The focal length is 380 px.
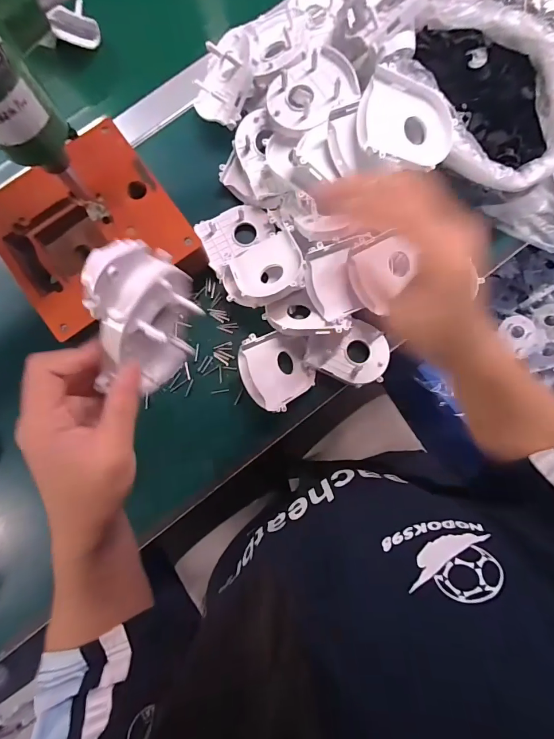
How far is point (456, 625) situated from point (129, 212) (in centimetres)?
37.8

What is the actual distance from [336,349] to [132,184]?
24.1cm

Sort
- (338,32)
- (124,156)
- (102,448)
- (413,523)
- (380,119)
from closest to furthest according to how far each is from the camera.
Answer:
(102,448) → (413,523) → (380,119) → (124,156) → (338,32)

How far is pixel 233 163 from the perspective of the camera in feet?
1.28

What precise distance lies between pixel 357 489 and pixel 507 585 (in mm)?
132

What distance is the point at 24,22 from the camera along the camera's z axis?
0.647ft

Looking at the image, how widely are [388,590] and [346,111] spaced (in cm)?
35.9

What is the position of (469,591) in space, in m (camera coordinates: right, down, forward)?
(0.103, 0.119, 0.201)

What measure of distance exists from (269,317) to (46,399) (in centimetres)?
20.9

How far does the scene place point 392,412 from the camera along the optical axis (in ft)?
1.76

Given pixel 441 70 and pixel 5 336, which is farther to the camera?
pixel 5 336

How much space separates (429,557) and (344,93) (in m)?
0.38

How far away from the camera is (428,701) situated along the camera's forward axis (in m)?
0.18

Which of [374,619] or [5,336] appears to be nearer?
[374,619]

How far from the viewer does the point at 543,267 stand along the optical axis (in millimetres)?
739

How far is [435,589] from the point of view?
8.34 inches

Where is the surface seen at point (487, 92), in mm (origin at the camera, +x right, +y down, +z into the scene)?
(209, -275, 375)

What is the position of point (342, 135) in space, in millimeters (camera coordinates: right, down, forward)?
(55, -196, 317)

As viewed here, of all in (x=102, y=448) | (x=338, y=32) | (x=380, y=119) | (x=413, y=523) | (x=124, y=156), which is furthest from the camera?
(x=338, y=32)

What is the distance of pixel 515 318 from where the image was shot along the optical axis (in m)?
0.74

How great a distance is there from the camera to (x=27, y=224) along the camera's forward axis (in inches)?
13.35

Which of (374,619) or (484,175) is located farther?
(484,175)

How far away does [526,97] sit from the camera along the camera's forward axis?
1.178 ft
